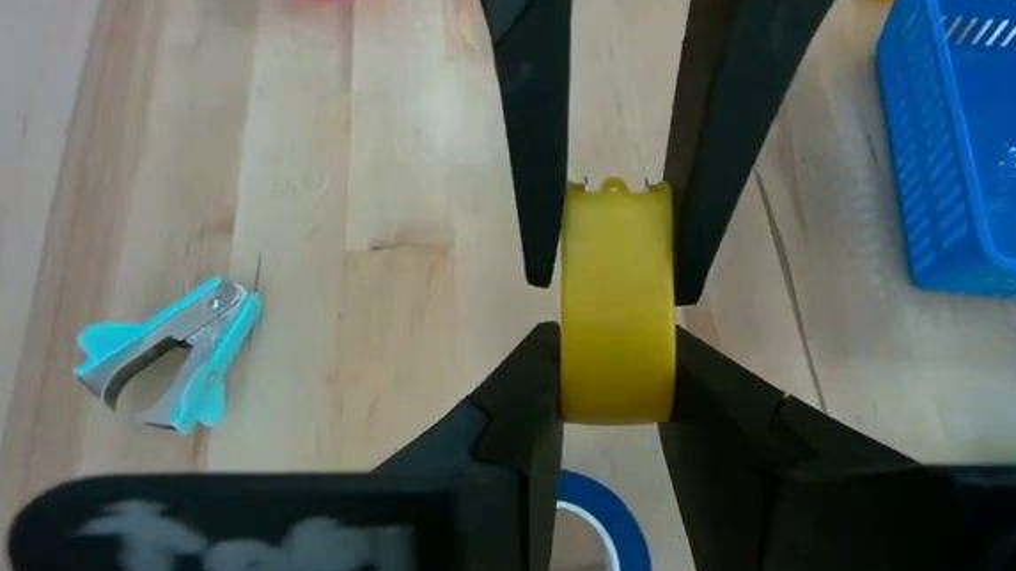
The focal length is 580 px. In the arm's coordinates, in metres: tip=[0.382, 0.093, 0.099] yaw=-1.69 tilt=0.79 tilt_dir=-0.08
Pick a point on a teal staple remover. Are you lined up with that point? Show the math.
Teal staple remover: pixel (203, 323)
Where the gripper would land if it went straight down: (619, 354)
Offset right in the picture ≈ -0.143 m
Offset up in the picture ≈ 0.034 m
Picture right, in the arm's axes = (cos(yaw), sin(yaw)) = (cos(-1.69), sin(-1.69)) = (-0.119, -0.993)
Picture up, in the arm's axes = (-sin(yaw), cos(yaw)) = (0.993, -0.119)
Move = offset right × picture right + offset up × picture up = -0.143 × (-0.119, -0.993) + 0.034 × (0.993, -0.119) = (0.051, 0.138) m
New position = tip + move = (0.382, 0.093) + (0.051, 0.138) = (0.433, 0.231) m
Distance to move = √(0.051² + 0.138²) = 0.147 m
Lined up (within 0.02 m)? 0.147 ≥ 0.02, so no
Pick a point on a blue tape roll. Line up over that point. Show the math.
Blue tape roll: pixel (586, 499)
Where the gripper would land if it went straight down: (619, 354)
Offset right in the picture ≈ -0.006 m
Offset up in the picture ≈ -0.023 m
Picture right, in the arm's axes = (cos(yaw), sin(yaw)) = (cos(-1.69), sin(-1.69)) = (-0.119, -0.993)
Picture up, in the arm's axes = (-sin(yaw), cos(yaw)) = (0.993, -0.119)
Move = offset right × picture right + offset up × picture up = -0.006 × (-0.119, -0.993) + (-0.023) × (0.993, -0.119) = (-0.022, 0.009) m
New position = tip + move = (0.382, 0.093) + (-0.022, 0.009) = (0.360, 0.102) m
Distance to move = √((-0.022)² + 0.009²) = 0.024 m
Lined up before moving (within 0.02 m)? 0.024 ≥ 0.02, so no
